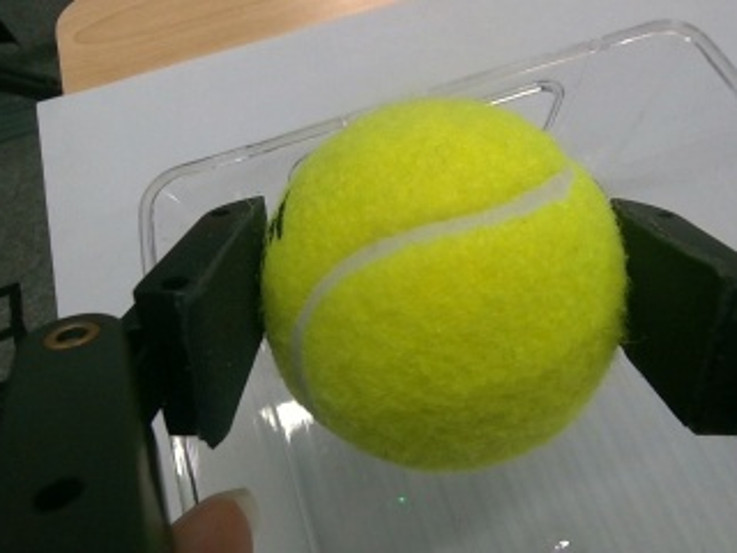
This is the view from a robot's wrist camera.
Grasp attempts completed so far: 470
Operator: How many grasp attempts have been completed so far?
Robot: So far, 470 grasp attempts have been completed.
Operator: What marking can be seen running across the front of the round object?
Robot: A pale, curved line sweeps across its front.
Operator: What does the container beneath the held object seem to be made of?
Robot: Clear plastic
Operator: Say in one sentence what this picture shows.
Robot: A bright yellow tennis ball is held between two dark gripper jaws above a clear container on a white surface, with a fingertip visible near the bottom.
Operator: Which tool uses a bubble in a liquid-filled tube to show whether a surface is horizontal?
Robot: A spirit level
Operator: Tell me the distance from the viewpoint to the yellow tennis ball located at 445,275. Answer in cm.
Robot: 7.6 cm
